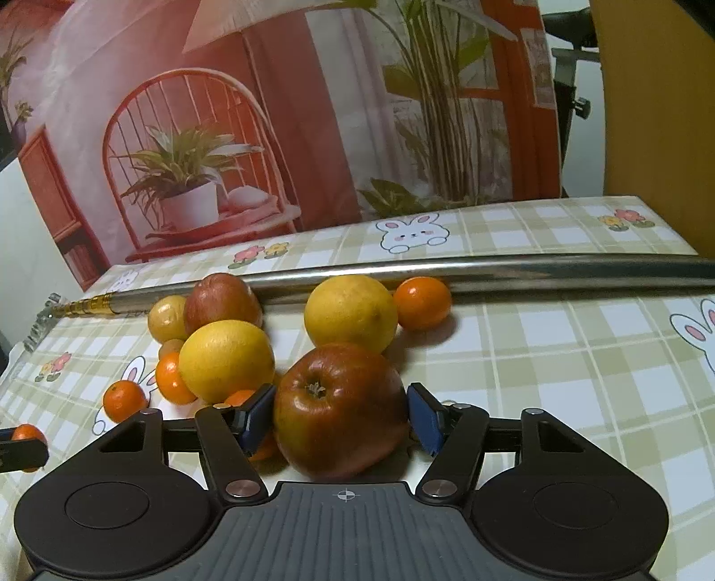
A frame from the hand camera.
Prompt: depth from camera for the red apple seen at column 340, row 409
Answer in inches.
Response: 4.4 inches

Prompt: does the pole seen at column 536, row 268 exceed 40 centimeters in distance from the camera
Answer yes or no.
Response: no

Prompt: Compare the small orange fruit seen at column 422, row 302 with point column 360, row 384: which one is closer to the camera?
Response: point column 360, row 384

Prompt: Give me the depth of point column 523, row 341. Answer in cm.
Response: 18.9 centimeters

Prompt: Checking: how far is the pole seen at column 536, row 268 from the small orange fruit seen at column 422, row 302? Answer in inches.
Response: 3.5 inches

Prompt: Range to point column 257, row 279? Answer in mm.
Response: 284 millimeters

